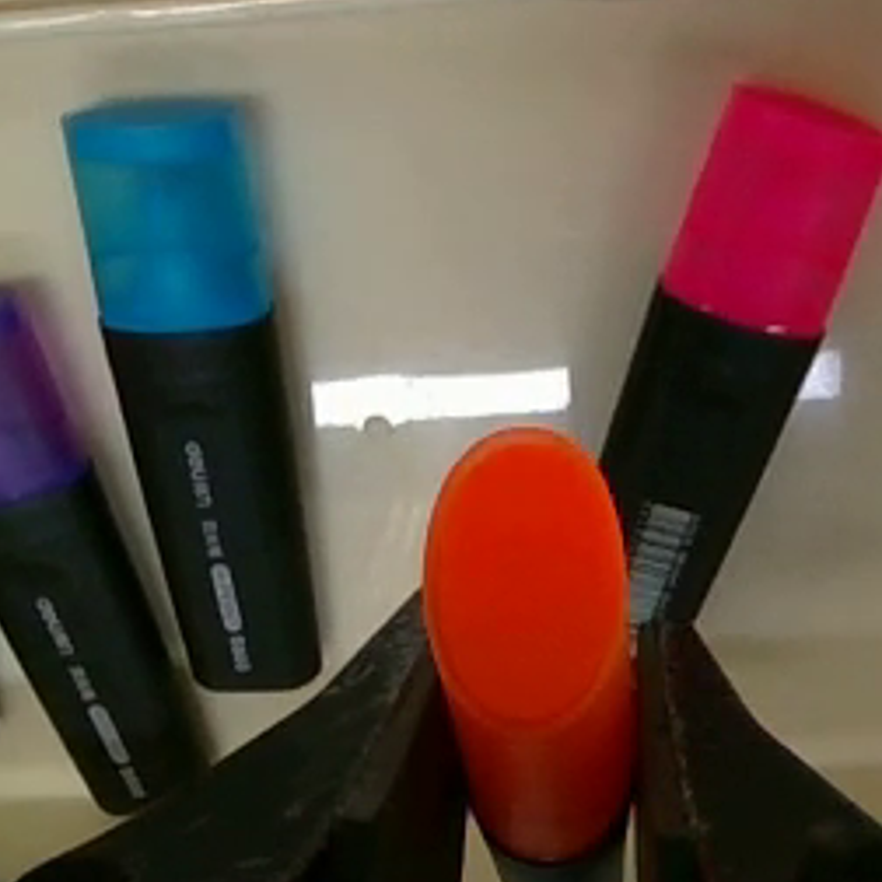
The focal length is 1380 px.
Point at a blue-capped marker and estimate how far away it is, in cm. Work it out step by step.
Location: (201, 376)
Endpoints: (124, 408), (286, 381)
Size in the image = √((286 - 124)² + (408 - 381)²) = 164 px
Actual size ≈ 2.6 cm
Distance = focal length × actual size / size in the image = 1380 × 2.6 / 164 = 21.9 cm
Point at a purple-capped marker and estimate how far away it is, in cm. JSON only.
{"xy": [15, 519], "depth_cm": 22.7}
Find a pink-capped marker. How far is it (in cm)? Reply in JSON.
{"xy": [733, 344], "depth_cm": 20.9}
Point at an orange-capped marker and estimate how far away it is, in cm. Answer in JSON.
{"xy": [526, 624], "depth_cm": 11.9}
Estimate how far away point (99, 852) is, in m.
0.080
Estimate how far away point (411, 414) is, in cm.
23.5
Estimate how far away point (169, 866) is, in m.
0.077
